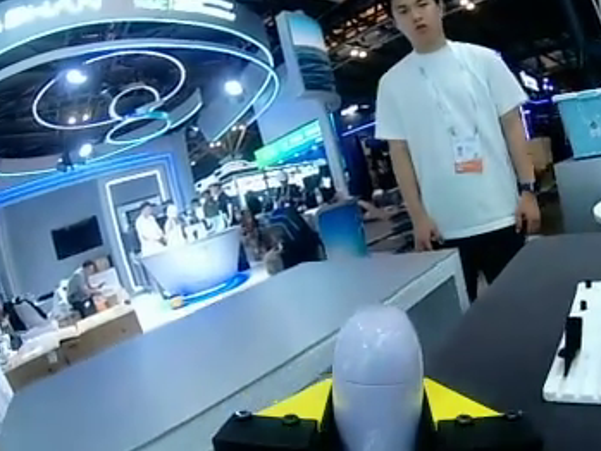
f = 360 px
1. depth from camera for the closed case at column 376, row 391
Around 8 cm
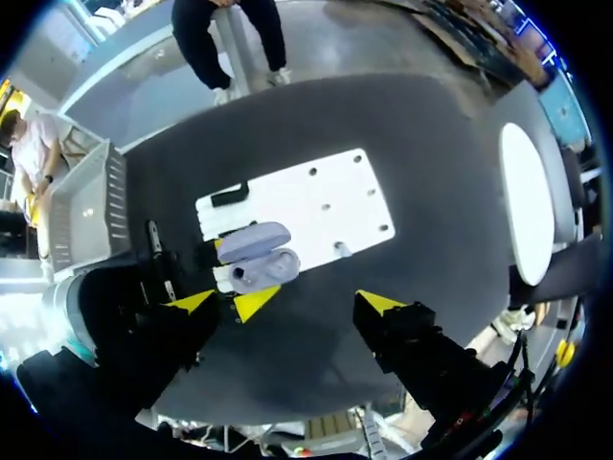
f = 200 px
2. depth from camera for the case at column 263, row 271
Around 13 cm
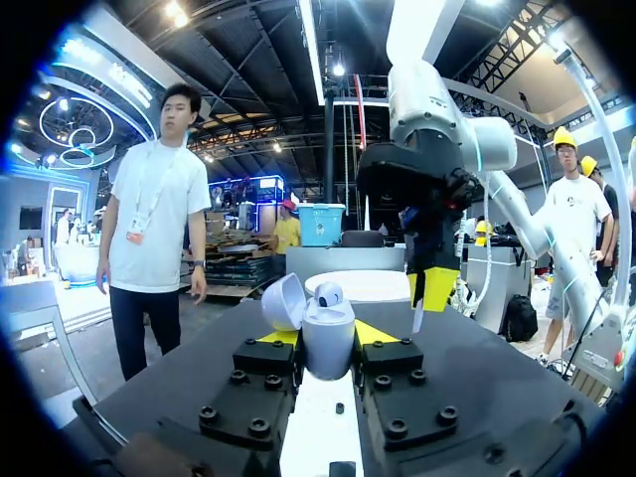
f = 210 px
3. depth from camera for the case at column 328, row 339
Around 9 cm
